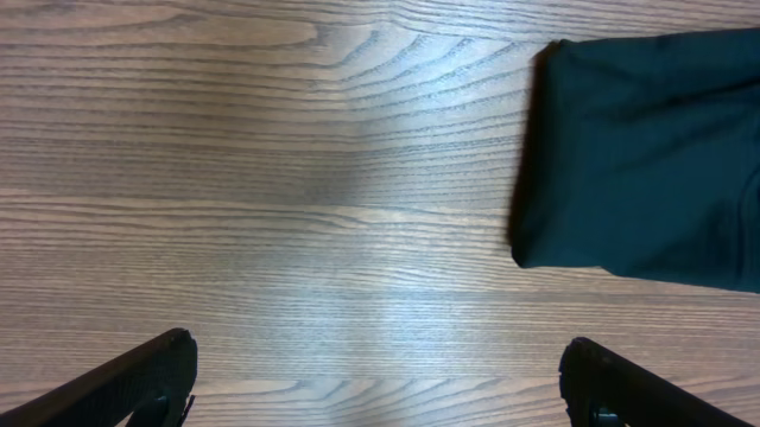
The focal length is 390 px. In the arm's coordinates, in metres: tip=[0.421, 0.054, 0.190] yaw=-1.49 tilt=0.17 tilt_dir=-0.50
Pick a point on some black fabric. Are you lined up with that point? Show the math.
Black fabric: at (637, 196)
Where the gripper would land: (355, 178)
Error right in the picture ≈ 0.223 m
Error up in the picture ≈ -0.017 m
Picture right, in the arm's axes = (cos(yaw), sin(yaw)) = (cos(-1.49), sin(-1.49)) = (0.081, -0.997)
Picture up, in the arm's axes = (-sin(yaw), cos(yaw)) = (0.997, 0.081)
Move = error right × picture right + error up × picture up = 0.223 × (0.081, -0.997) + (-0.017) × (0.997, 0.081) = (0.001, -0.224) m
Target = tip + move = (0.421, 0.054) + (0.001, -0.224) = (0.422, -0.170) m
Length of the move = √(0.001² + (-0.224)²) = 0.224 m
Lined up (within 0.02 m)? 0.224 ≥ 0.02, so no
